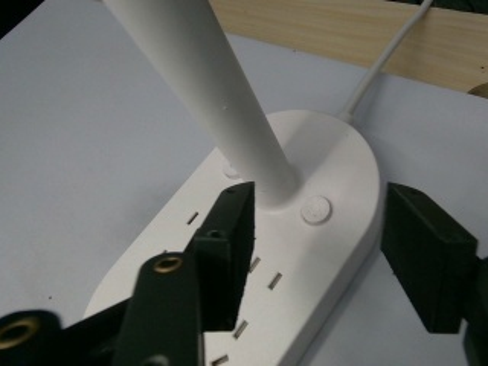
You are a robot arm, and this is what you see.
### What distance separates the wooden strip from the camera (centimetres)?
24 cm

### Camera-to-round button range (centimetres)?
15 cm

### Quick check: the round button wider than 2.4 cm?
No

